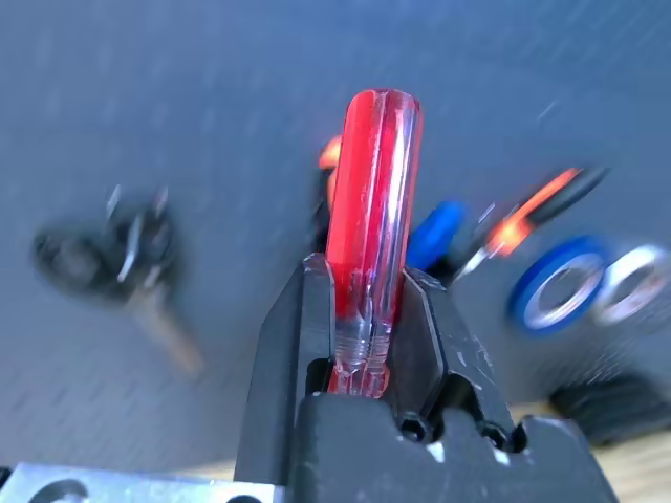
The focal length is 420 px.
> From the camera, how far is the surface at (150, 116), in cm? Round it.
I'd estimate 22 centimetres.
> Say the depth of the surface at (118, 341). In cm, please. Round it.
Around 28 centimetres.
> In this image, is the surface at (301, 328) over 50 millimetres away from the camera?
yes
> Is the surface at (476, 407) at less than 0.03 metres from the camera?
no
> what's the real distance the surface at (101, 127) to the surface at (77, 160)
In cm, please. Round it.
Looks like 2 centimetres.
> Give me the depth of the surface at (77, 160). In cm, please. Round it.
It's 22 centimetres away.
